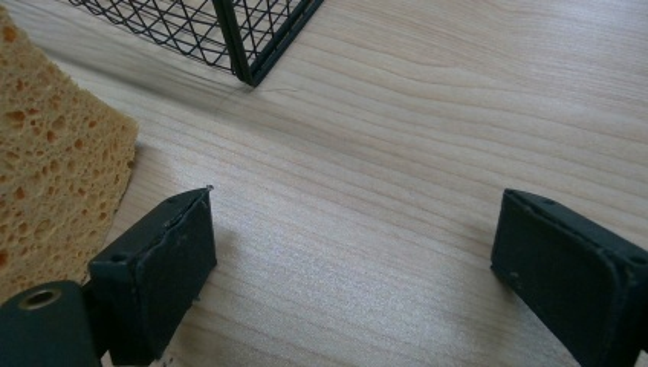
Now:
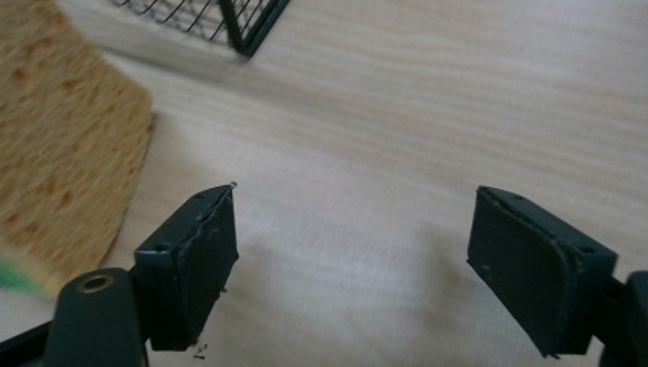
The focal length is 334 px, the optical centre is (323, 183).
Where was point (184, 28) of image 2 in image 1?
[185, 50]
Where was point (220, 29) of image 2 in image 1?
[225, 53]
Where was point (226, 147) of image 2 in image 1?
[220, 191]
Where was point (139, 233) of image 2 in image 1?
hidden
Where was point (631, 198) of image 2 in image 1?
out of view
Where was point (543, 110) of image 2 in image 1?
[601, 164]
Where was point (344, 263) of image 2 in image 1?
[355, 352]
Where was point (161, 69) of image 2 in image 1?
[154, 95]
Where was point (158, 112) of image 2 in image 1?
[144, 144]
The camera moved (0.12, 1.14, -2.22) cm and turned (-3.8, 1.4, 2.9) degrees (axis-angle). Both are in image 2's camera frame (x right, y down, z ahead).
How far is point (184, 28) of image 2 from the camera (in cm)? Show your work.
Same point in image 1: (185, 50)
Lens distortion: small
Without the rotation = (185, 50) rotated by (3.8, -1.4, -2.9) degrees = (164, 30)
Shift in x = 164 - 184 = -20 px
Pixels from centre = 164 - 323 = -159 px
Depth = (focal length * move right - pixels from centre * move ahead) / shift = (334 * 0.12 - (-159) * (-2.22)) / (-20) = (40.08 - 352.98) / (-20) = -312.9 / (-20) = 15.6 cm
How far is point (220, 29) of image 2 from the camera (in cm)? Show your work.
Same point in image 1: (225, 53)
Lens distortion: small
Without the rotation = (225, 53) rotated by (3.8, -1.4, -2.9) degrees = (206, 31)
Shift in x = 206 - 220 = -14 px
Pixels from centre = 206 - 323 = -117 px
Depth = (focal length * move right - pixels from centre * move ahead) / shift = (334 * 0.12 - (-117) * (-2.22)) / (-14) = (40.08 - 259.74) / (-14) = -219.66 / (-14) = 15.7 cm
